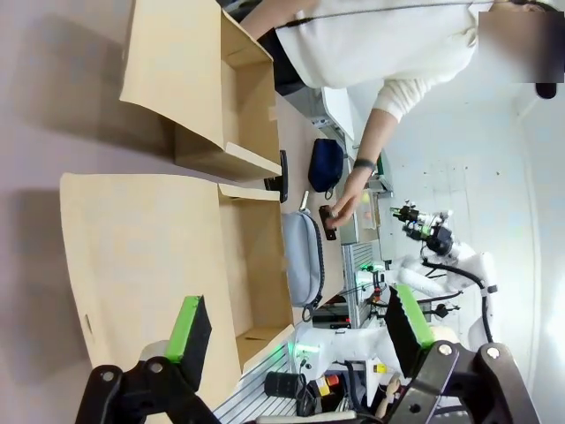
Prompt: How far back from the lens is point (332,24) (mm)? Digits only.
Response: 704

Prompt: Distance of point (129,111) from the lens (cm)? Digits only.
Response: 36.0

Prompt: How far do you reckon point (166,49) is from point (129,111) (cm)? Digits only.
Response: 11.1

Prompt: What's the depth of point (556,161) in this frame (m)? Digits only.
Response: 2.386

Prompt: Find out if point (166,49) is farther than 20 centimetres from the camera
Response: Yep.

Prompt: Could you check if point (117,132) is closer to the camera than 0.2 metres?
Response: Nope.

